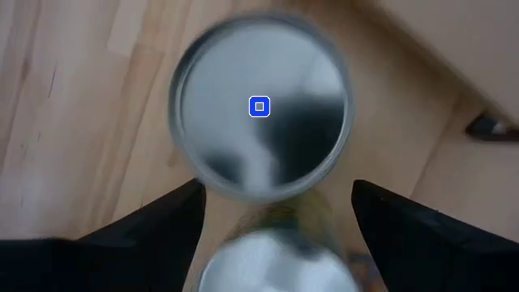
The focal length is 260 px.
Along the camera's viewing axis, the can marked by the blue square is 4 inches out.
